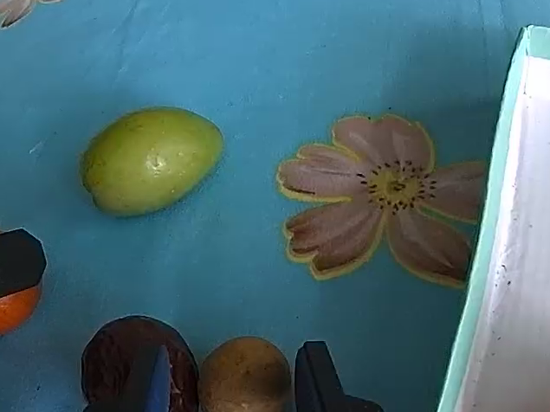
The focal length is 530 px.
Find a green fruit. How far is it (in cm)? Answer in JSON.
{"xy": [153, 155], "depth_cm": 17.9}
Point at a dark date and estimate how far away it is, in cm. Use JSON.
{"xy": [106, 362], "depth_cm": 13.0}
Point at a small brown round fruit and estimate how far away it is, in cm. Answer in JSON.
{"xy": [245, 377], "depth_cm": 12.7}
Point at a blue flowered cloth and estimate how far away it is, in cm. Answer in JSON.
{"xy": [346, 61], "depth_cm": 21.6}
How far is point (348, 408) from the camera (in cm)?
8.8
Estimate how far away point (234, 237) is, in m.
0.180
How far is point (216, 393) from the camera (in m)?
0.128
